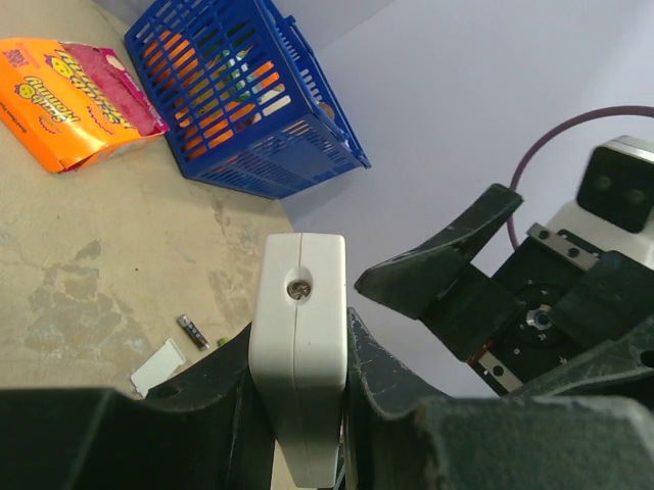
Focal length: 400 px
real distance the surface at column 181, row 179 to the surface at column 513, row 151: 62.9 centimetres
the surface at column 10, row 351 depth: 24.4 centimetres
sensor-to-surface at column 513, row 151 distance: 79.2 centimetres
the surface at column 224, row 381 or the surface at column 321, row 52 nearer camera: the surface at column 224, row 381
